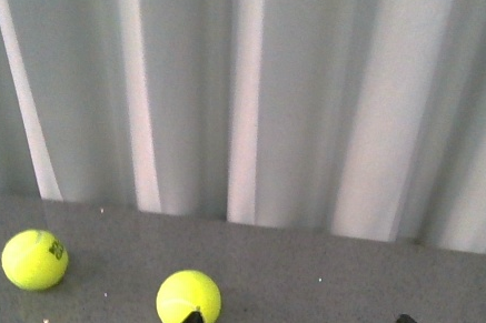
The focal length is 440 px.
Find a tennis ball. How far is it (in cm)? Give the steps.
Position in the image: (36, 259)
Endpoints: (12, 238), (56, 282)
Apparent size = √((56 - 12)² + (282 - 238)²) = 62 px
True size ≈ 7.0 cm
Distance = focal length · true size / apparent size = 440 · 7.0 / 62 = 49.7 cm
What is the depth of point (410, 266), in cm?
62.0
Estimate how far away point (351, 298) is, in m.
0.556
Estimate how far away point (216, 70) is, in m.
0.571
